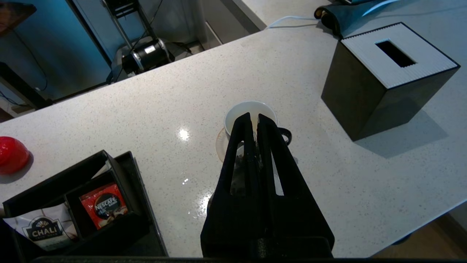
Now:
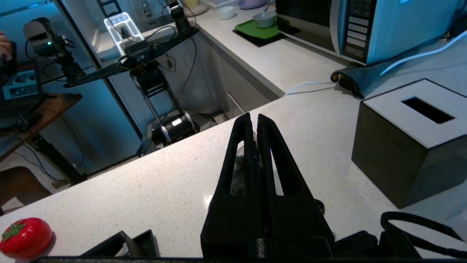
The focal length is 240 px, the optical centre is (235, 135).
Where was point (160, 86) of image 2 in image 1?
[130, 6]
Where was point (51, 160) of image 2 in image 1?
[9, 82]
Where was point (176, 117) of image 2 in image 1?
[149, 44]
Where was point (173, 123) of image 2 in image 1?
[145, 50]
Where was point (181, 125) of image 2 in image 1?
[155, 53]
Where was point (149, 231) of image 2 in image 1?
[129, 152]
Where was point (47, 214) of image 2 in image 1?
[19, 135]
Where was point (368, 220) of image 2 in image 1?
[327, 149]
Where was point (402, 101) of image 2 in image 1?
[376, 44]
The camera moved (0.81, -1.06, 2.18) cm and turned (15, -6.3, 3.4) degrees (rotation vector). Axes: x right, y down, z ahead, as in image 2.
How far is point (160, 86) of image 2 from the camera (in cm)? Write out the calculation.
Same point in image 1: (130, 6)
Lens distortion: small
With the camera's turn undone = (130, 6) rotated by (-15, 6.3, -3.4) degrees = (163, 86)
Shift in x = 163 - 160 = 3 px, too small to triangulate
Depth by eye ~ 142.8 cm
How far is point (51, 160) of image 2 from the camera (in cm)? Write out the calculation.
Same point in image 1: (9, 82)
Lens distortion: small
With the camera's turn undone = (9, 82) rotated by (-15, 6.3, -3.4) degrees = (56, 159)
Shift in x = 56 - 51 = 5 px, too small to triangulate
Depth by eye ~ 130.7 cm
